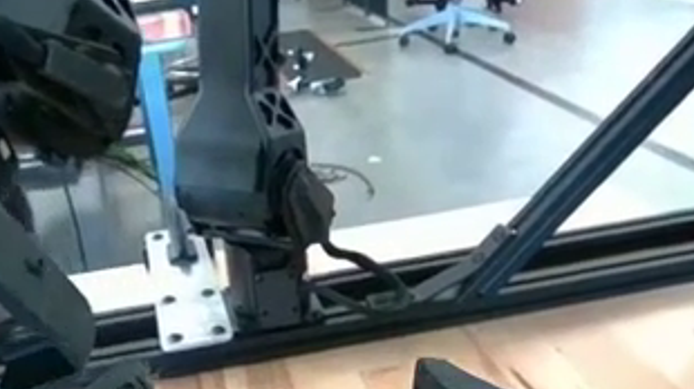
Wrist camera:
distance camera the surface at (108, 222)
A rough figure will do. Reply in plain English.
Looks like 2305 millimetres.
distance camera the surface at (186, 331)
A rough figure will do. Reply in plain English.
Looks like 491 millimetres.
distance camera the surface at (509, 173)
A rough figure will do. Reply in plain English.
Looks like 2795 millimetres.
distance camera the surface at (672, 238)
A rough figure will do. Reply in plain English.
Looks like 599 millimetres.
